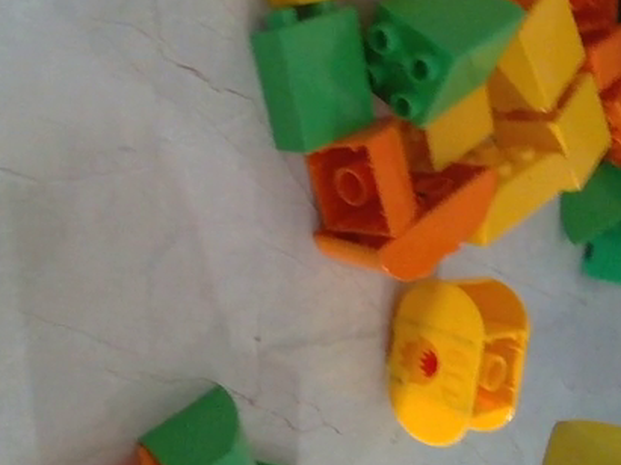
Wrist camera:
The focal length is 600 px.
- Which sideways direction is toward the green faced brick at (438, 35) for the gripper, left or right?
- Right.
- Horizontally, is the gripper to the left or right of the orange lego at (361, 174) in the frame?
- Left.
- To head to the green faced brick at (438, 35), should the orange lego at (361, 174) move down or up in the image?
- Up.
